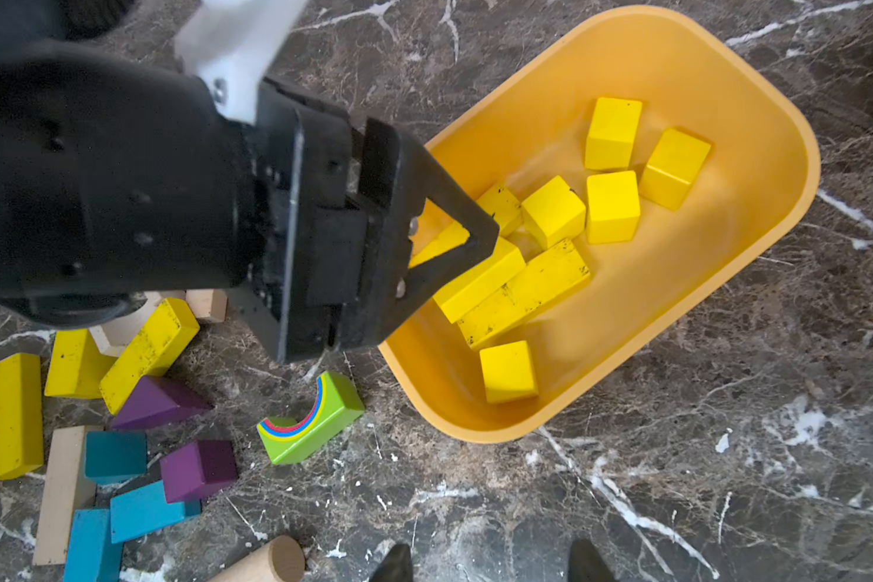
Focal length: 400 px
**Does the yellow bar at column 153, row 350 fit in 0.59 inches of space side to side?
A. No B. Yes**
A. No

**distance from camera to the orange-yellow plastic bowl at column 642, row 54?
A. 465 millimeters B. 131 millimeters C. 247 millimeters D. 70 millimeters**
C. 247 millimeters

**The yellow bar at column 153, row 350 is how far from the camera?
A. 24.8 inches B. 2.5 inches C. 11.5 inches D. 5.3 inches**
C. 11.5 inches

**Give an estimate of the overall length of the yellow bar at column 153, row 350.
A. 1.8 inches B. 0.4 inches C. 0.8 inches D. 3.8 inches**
D. 3.8 inches

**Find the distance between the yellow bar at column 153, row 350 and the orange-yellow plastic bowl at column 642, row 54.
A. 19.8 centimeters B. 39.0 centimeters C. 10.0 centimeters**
B. 39.0 centimeters

